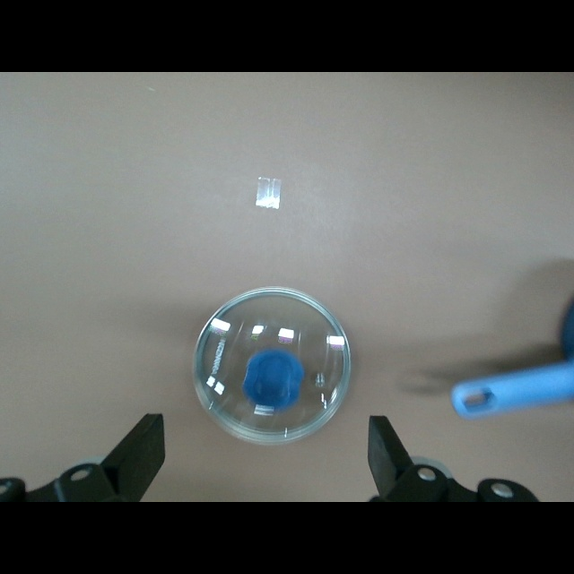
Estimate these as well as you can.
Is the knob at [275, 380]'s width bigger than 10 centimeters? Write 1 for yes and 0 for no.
0
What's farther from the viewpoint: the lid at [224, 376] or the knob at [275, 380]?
The lid.
